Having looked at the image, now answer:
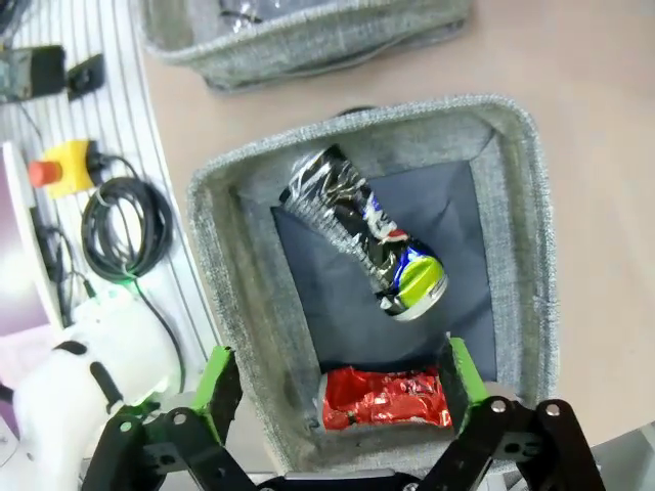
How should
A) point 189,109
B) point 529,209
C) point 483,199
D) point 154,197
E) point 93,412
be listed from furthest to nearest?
point 154,197 → point 93,412 → point 189,109 → point 483,199 → point 529,209

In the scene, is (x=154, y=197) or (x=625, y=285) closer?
(x=625, y=285)

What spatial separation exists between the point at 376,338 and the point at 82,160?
0.46 meters

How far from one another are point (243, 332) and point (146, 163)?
333 millimetres

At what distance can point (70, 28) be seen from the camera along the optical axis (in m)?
0.43

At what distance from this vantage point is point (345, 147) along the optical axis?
0.889 feet

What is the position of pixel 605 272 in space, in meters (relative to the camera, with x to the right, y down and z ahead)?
(0.256, 0.018, 0.277)

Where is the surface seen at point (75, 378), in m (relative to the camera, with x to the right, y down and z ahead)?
(-0.286, 0.142, 0.335)

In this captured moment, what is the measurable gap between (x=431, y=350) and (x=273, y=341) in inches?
5.44

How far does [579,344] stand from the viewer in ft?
0.98

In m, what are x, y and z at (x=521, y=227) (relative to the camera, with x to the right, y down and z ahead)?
(0.143, -0.019, 0.249)

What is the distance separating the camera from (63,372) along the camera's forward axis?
331 mm

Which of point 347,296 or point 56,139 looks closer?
point 347,296

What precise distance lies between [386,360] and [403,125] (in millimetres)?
201

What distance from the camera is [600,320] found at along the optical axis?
28.8cm

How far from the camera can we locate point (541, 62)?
0.798 ft

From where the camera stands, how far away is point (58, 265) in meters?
0.52

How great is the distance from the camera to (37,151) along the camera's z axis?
493 millimetres

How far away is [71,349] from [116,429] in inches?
14.82

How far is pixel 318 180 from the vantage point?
0.815 ft

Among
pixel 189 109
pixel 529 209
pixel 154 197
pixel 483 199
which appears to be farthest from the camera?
pixel 154 197

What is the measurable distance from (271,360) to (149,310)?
0.28 m

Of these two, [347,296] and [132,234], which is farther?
[132,234]
